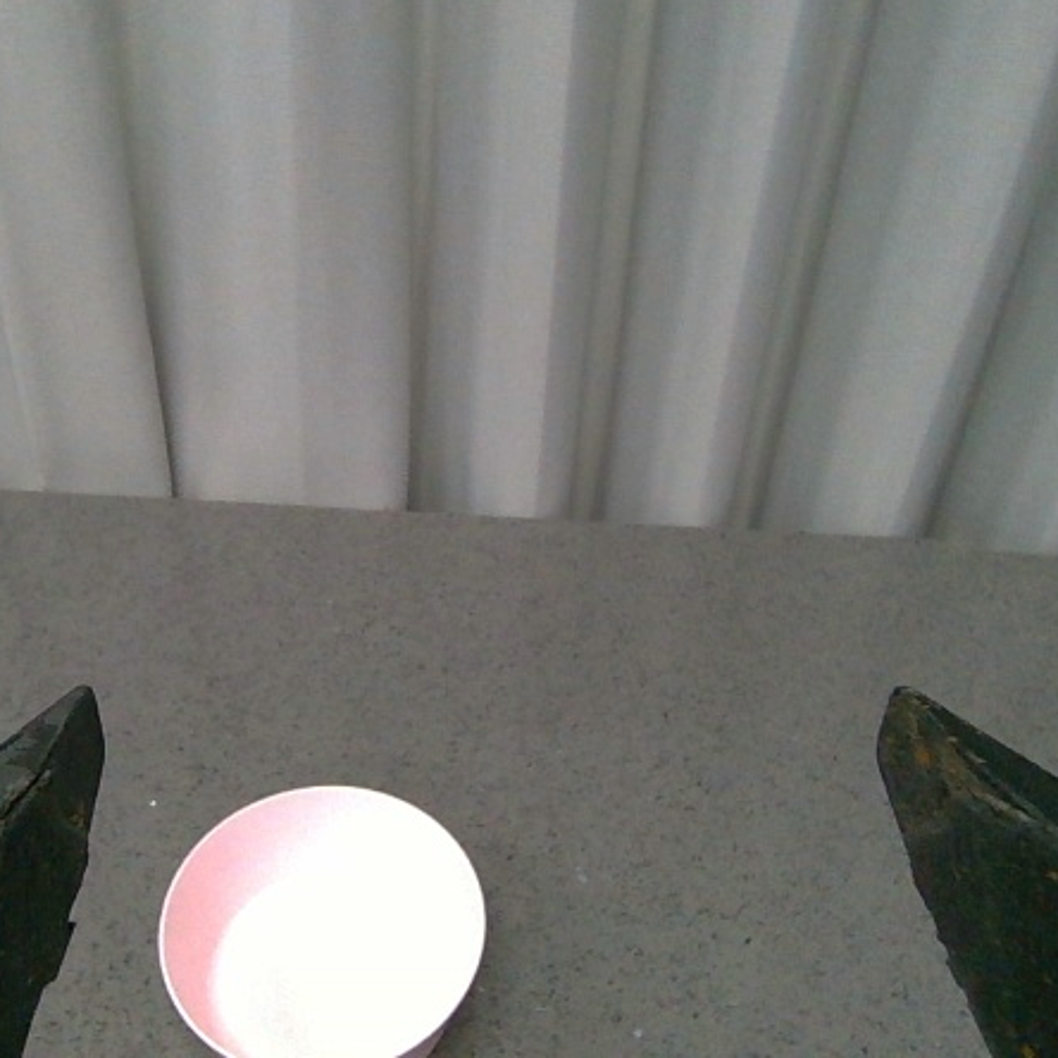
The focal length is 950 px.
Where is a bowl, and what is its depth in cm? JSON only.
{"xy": [322, 916], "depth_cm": 40.9}
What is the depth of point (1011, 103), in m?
0.534
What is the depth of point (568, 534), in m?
0.670
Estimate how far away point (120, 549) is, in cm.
64.9
